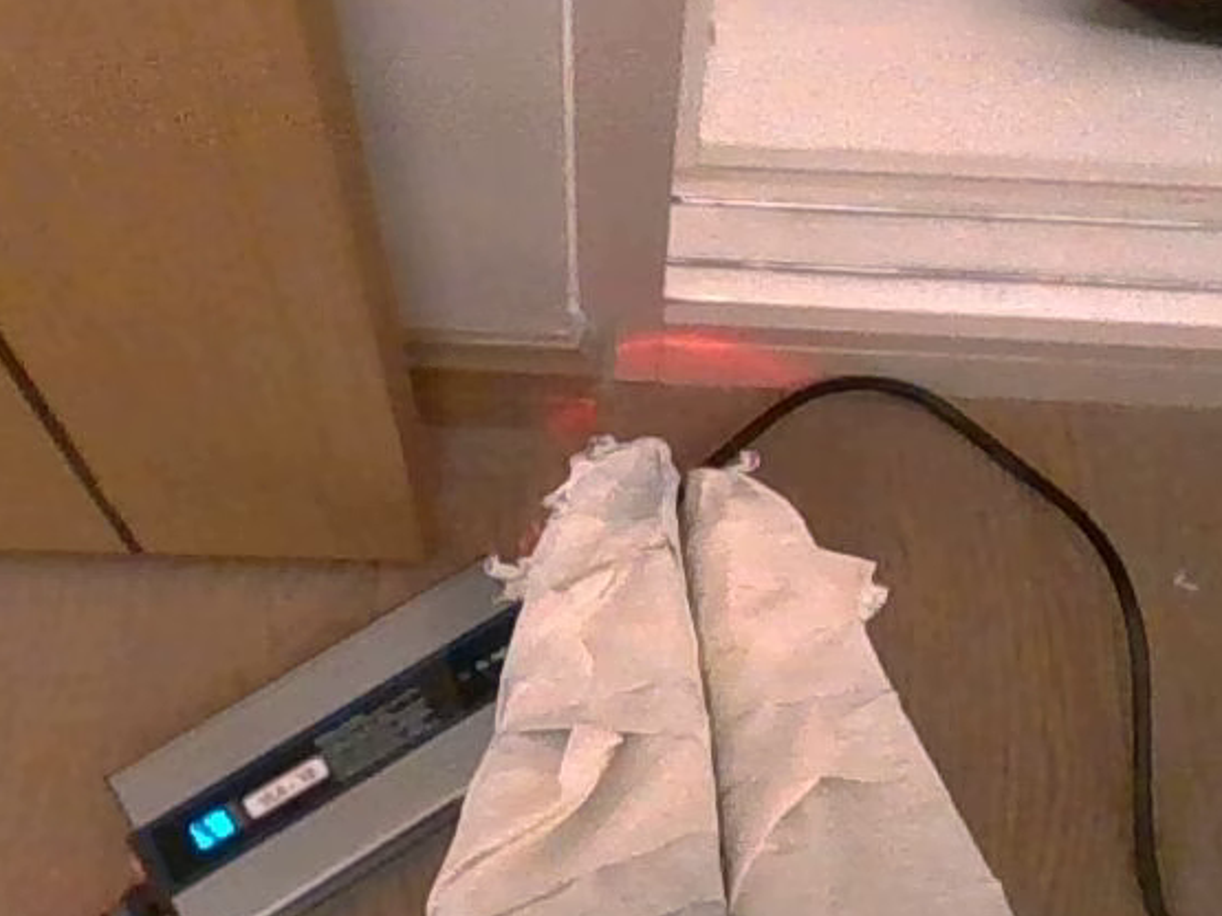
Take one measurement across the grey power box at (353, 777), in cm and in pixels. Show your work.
Real size ≈ 10.4 cm
Edge pixels: (291, 672), (397, 850)
Apparent size = √((397 - 291)² + (850 - 672)²) = 207 px
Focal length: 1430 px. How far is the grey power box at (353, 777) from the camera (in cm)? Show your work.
Depth = focal length × real size / apparent size = 1430 × 10.4 / 207 = 71.8 cm
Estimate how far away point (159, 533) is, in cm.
75.9
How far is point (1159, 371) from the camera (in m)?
0.804
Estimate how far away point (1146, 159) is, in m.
0.805
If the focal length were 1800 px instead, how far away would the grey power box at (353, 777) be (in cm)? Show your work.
Depth = focal length × real size / apparent size = 1800 × 10.4 / 207 = 90.4 cm
